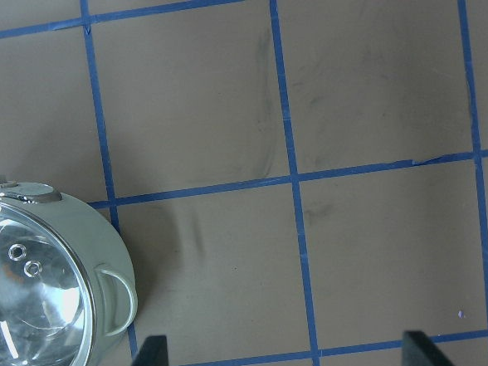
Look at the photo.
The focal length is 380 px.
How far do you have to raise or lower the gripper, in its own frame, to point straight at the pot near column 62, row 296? down by 7.4 cm
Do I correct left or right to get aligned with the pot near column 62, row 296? left
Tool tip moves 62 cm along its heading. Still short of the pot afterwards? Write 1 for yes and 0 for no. 0
